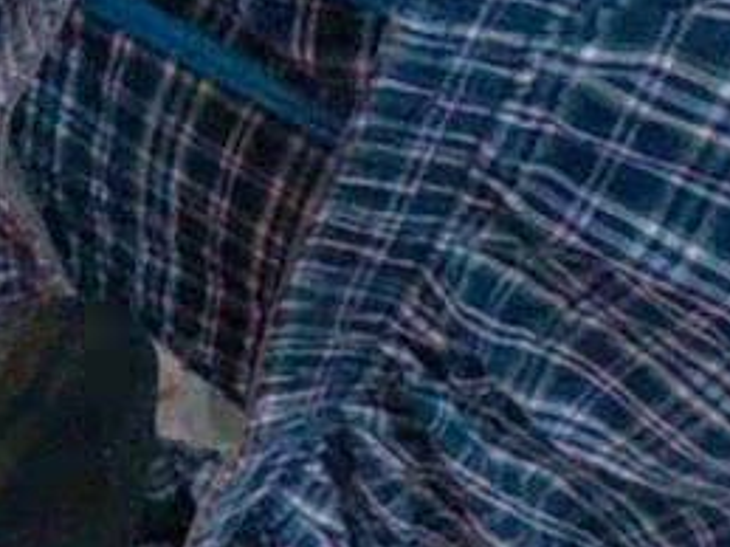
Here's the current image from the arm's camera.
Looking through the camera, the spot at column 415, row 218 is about 9.3 inches away.
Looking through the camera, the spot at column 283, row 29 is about 10.2 inches away.
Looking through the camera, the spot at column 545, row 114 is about 8.7 inches away.
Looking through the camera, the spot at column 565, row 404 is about 9.9 inches away.
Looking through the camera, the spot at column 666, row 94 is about 8.4 inches away.
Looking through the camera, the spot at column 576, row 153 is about 8.7 inches away.
